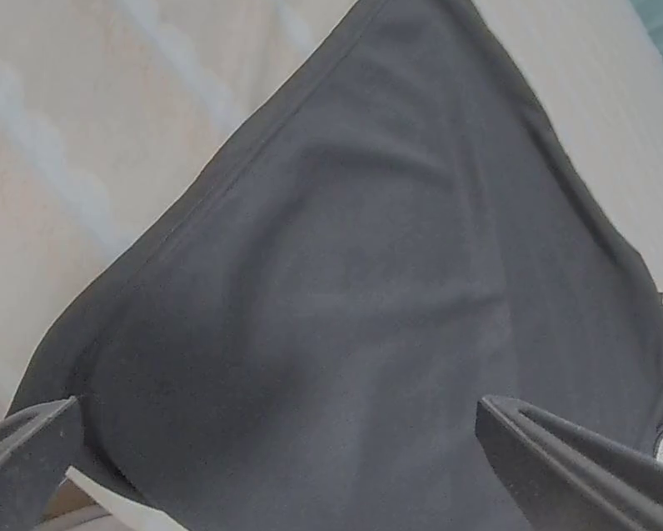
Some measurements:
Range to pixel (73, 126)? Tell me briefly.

Estimated at 5.7 inches.

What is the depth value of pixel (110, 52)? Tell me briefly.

Somewhere near 6.1 inches.

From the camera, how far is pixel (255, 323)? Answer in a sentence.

The depth is 7.1 inches.

